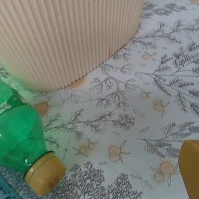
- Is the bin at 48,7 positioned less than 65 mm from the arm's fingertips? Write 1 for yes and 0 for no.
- 0
